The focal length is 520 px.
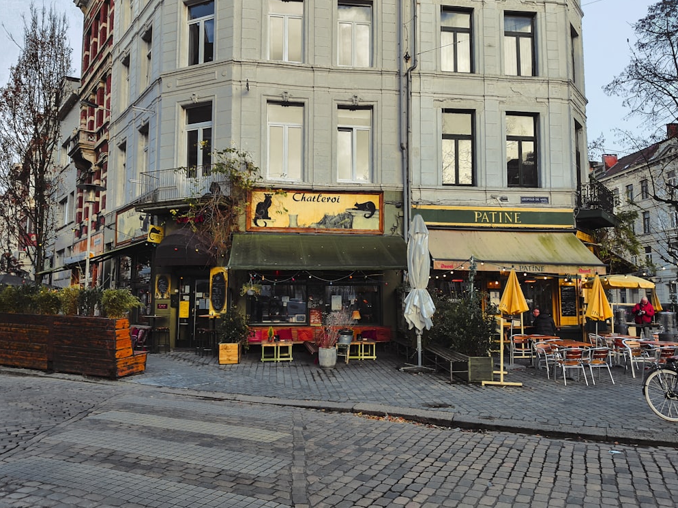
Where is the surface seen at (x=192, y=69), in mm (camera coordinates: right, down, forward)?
(-4485, -5666, 15928)

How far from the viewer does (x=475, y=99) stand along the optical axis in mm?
16221

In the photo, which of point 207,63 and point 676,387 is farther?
point 207,63

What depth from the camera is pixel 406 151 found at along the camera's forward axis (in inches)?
620

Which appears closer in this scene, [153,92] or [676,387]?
[676,387]

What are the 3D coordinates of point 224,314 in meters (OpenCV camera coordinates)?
(-2.84, 1.49, 12.90)

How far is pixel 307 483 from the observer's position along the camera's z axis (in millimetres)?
4661

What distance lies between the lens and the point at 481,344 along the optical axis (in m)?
10.6

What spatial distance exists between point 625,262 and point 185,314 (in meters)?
16.2

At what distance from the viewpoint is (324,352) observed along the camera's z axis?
11892mm

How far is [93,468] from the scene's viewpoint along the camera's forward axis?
193 inches

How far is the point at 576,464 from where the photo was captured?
5348 mm

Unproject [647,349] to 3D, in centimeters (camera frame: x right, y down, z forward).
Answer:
(693, 214, 1168)

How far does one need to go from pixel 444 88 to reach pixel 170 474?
14278 mm

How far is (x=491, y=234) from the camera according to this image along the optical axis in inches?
617

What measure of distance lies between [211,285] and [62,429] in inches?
349

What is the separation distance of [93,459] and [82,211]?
2292 cm

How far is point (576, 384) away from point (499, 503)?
22.1ft

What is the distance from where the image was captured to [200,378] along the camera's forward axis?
35.3ft

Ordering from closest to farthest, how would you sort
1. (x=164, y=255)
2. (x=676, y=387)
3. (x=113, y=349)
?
(x=676, y=387), (x=113, y=349), (x=164, y=255)

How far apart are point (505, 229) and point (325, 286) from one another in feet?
19.0

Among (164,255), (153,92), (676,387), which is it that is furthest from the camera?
(153,92)
